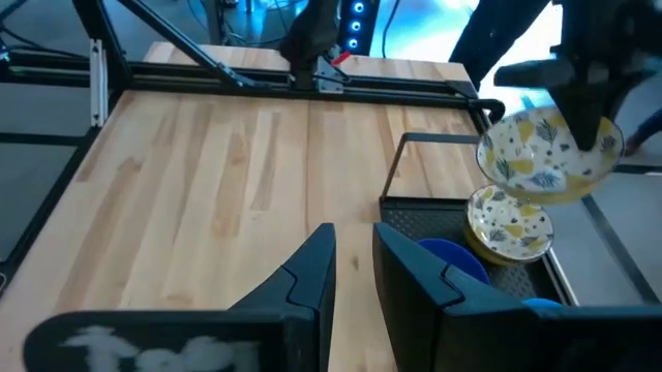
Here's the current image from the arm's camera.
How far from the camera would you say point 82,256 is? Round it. 45 cm
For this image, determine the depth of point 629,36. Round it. 27 cm
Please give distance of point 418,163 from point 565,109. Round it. 31 cm
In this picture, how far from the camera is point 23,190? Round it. 144 cm
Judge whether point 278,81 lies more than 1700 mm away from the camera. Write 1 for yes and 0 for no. 0
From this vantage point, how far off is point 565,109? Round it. 32 cm
